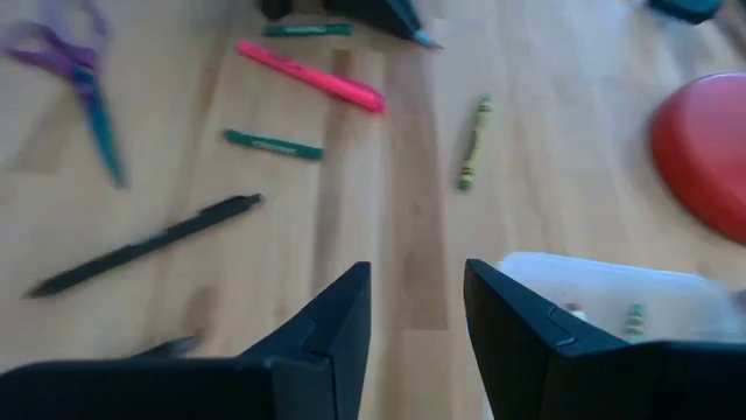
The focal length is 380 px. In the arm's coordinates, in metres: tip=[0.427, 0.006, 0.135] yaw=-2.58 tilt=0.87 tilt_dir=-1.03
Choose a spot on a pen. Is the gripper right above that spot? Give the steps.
Pen: pixel (224, 210)
Spot straight below the gripper: (392, 353)
Offset right in the image ≈ -0.111 m
Offset up in the image ≈ 0.086 m
Image right, in the arm's axes = (cos(yaw), sin(yaw)) = (cos(-2.58), sin(-2.58)) = (-0.846, -0.533)
Image up, in the arm's axes = (-sin(yaw), cos(yaw)) = (0.533, -0.846)
Move = offset right * image right + offset up * image up = -0.111 * (-0.846, -0.533) + 0.086 * (0.533, -0.846) = (0.140, -0.014) m
Goal = tip + move = (0.427, 0.006) + (0.140, -0.014) = (0.567, -0.008) m
Distance to move = sqrt(0.140^2 + (-0.014)^2) = 0.141 m
Lined up (within 0.02 m)? 0.141 >= 0.02, so no
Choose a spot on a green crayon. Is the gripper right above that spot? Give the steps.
Green crayon: pixel (237, 138)
Spot straight below the gripper: (392, 353)
Offset right in the image ≈ -0.113 m
Offset up in the image ≈ 0.145 m
Image right, in the arm's axes = (cos(yaw), sin(yaw)) = (cos(-2.58), sin(-2.58)) = (-0.846, -0.533)
Image up, in the arm's axes = (-sin(yaw), cos(yaw)) = (0.533, -0.846)
Move = offset right * image right + offset up * image up = -0.113 * (-0.846, -0.533) + 0.145 * (0.533, -0.846) = (0.173, -0.062) m
Goal = tip + move = (0.427, 0.006) + (0.173, -0.062) = (0.600, -0.056) m
Distance to move = sqrt(0.173^2 + (-0.062)^2) = 0.184 m
Lined up (within 0.02 m)? 0.184 >= 0.02, so no
